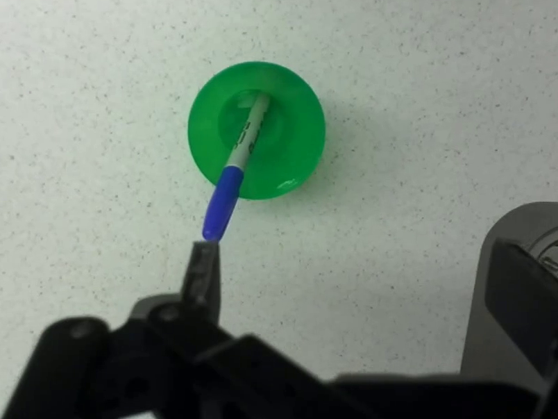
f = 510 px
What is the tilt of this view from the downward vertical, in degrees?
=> 14 deg
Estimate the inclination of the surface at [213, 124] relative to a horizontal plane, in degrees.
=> 60 deg
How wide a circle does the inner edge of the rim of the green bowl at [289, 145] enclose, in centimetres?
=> 7.0 centimeters
